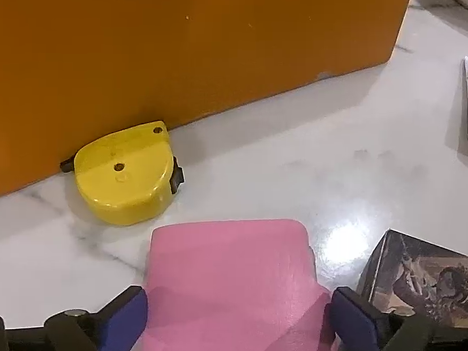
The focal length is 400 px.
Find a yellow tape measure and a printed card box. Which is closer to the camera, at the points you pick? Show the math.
Yellow tape measure: at (124, 175), depth ≈ 19.1 cm
Printed card box: at (424, 275), depth ≈ 16.0 cm
Depths: 16.0 < 19.1
Closer: printed card box
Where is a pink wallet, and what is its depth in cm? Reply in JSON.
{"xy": [232, 297], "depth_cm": 14.7}
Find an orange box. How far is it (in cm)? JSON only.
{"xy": [156, 38], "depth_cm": 17.6}
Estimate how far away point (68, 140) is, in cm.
19.9
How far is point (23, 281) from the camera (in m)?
0.179
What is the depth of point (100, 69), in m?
0.175
